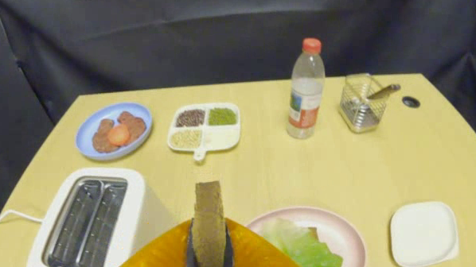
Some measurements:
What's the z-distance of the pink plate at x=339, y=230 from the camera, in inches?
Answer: About 12.7 in from the camera.
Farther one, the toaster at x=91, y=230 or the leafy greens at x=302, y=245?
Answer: The leafy greens lies farther out.
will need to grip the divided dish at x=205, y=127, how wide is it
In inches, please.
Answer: Somewhere near 6.4 in.
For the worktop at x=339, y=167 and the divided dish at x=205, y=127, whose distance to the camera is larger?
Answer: The divided dish is further away.
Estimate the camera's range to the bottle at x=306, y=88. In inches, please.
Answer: I'd say 17.8 in.
